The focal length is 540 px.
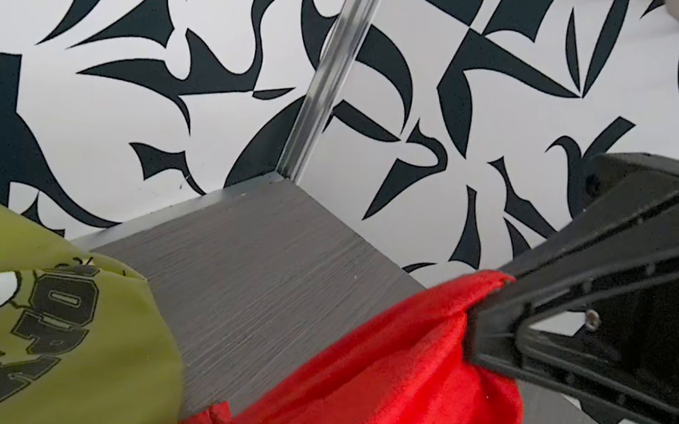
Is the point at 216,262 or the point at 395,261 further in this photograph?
the point at 395,261

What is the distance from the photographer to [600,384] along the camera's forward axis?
162 mm

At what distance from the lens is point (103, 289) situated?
1.187ft

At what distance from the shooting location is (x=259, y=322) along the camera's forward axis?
0.556 meters

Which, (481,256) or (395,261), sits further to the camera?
(395,261)

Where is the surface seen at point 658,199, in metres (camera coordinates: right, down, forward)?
(0.090, -0.003, 0.165)

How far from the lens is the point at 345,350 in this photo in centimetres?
15.1

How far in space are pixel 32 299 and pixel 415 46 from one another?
61.0cm

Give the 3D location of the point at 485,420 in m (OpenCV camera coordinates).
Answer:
(0.039, 0.053, 0.149)

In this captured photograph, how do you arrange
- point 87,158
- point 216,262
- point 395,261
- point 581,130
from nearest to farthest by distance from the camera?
point 87,158
point 216,262
point 581,130
point 395,261

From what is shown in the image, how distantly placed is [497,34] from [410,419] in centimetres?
68.2

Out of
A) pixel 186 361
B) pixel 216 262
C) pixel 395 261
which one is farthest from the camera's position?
pixel 395 261

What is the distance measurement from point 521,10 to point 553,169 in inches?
7.54

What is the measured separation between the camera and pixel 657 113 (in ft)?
2.204

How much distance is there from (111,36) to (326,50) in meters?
0.395

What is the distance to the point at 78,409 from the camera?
0.912 feet

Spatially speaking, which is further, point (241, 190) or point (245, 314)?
point (241, 190)

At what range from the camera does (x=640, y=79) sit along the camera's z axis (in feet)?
2.207

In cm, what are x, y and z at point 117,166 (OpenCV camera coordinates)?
(-23.9, -4.5, 55.2)

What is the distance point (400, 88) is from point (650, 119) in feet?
1.012

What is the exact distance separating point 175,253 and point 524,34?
0.500 metres

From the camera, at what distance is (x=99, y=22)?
0.445 meters

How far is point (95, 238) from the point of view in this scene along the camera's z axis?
1.809 ft
